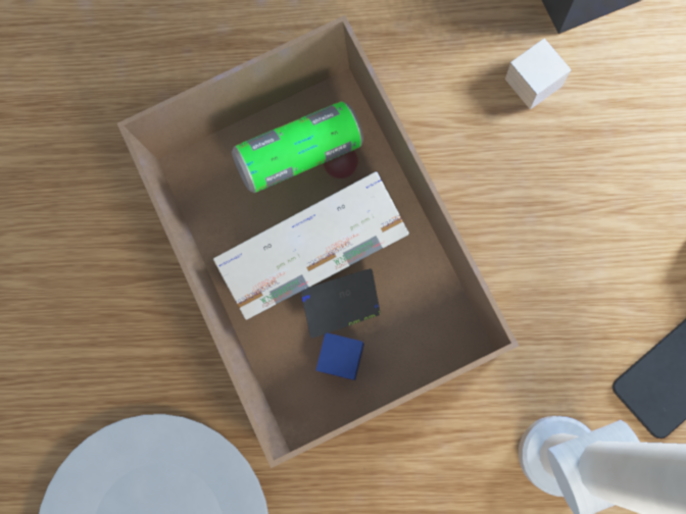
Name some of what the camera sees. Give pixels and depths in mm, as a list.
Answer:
- card (340,302): 828 mm
- ball (342,165): 862 mm
- cube (537,73): 858 mm
- can (298,146): 809 mm

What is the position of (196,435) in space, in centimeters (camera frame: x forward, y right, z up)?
(83.9, -15.7, -19.2)

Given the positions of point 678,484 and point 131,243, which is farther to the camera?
point 131,243

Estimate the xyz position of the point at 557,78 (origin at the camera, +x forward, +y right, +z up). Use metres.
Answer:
(0.856, 0.237, 0.197)

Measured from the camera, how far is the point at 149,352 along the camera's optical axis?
0.88 meters

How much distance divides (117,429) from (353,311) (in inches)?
11.20

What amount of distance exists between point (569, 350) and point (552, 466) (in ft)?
0.68

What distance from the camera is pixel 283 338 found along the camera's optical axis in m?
0.87

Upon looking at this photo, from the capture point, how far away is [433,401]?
848mm

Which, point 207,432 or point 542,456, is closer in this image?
point 542,456

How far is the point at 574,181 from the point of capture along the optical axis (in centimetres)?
88.2

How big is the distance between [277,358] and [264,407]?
0.06m

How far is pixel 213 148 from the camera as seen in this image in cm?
91.4

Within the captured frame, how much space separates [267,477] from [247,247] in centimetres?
25.6

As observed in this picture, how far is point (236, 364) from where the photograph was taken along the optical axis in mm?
779

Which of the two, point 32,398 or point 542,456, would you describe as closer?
point 542,456

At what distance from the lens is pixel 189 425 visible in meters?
0.84

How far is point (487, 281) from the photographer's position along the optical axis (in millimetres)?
867
